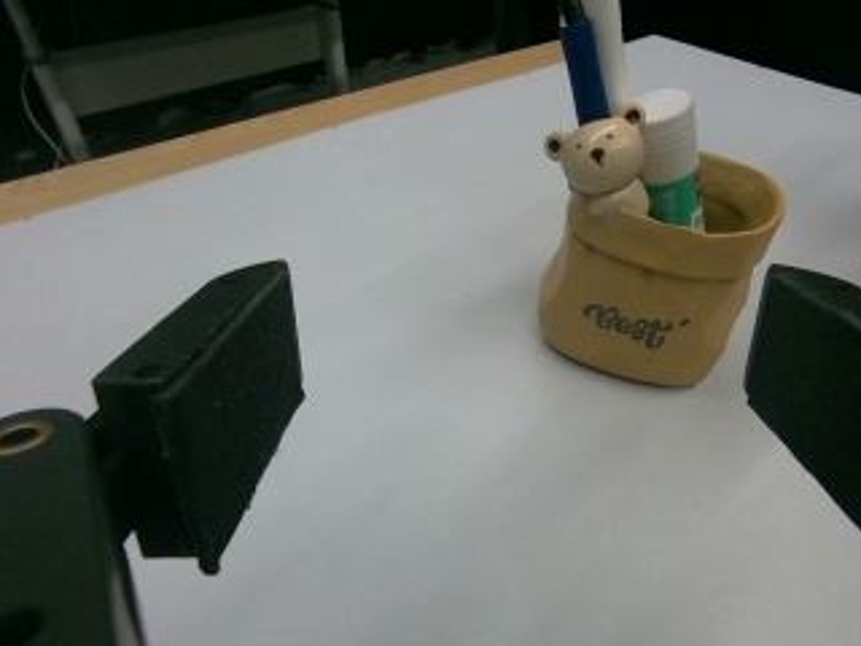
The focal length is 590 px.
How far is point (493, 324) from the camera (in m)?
0.27
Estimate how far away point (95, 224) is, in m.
0.33
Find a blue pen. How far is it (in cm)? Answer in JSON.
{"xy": [579, 44], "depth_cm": 20.0}
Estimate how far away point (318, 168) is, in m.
0.38
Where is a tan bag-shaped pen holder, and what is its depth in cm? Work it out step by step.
Position in the image: (647, 281)
Edges: (565, 227), (747, 295)
Apparent size = sqrt((747 - 565)**2 + (295 - 227)**2) = 194 px
Actual size ~ 7.2 cm
Distance from the camera = focal length * actual size / apparent size = 590 * 7.2 / 194 = 21.9 cm
